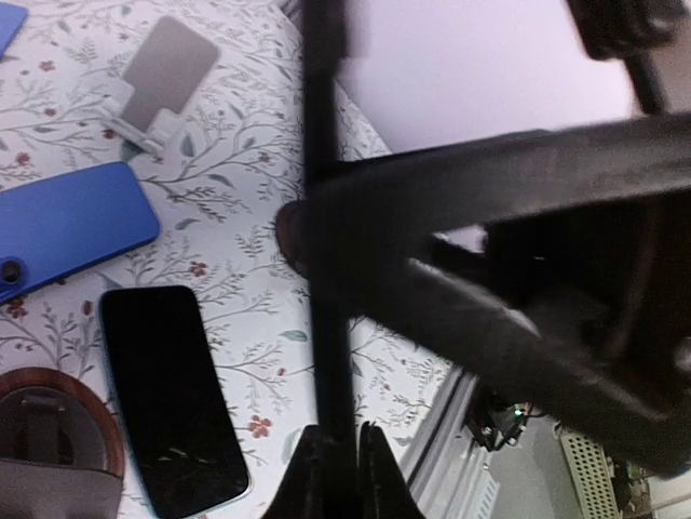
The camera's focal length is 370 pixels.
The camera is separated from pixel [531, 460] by 477 mm.
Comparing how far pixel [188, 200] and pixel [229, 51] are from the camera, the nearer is pixel [188, 200].
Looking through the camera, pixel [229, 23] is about 463 mm away.
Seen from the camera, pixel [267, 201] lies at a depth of 348 mm.
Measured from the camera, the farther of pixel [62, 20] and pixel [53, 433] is pixel [62, 20].
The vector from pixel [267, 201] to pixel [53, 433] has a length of 269 mm.
